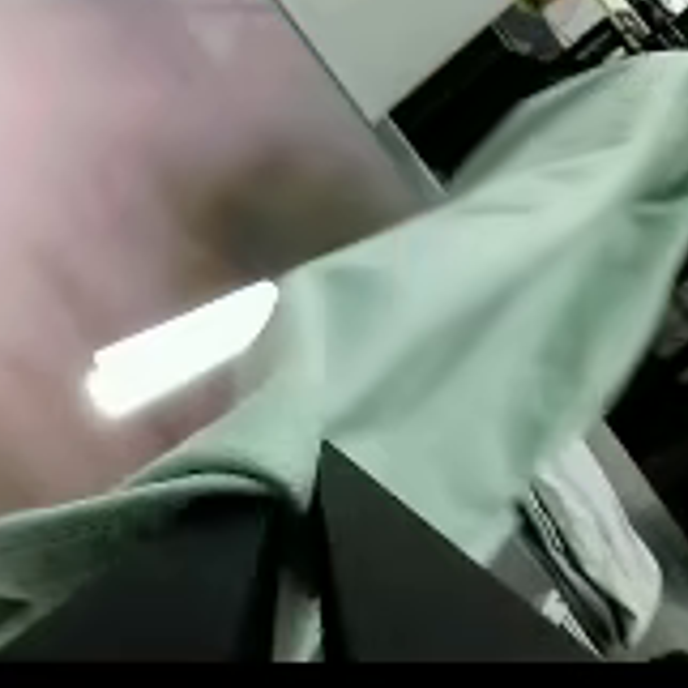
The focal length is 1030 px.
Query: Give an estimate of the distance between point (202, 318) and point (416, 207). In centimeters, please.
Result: 42.4 centimeters
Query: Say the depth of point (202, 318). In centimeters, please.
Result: 75.9 centimeters
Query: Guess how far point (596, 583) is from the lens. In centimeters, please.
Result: 94.9 centimeters
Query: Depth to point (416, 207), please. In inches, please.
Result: 44.0 inches
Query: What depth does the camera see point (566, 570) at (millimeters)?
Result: 948 millimeters
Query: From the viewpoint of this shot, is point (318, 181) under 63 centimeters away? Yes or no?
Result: No
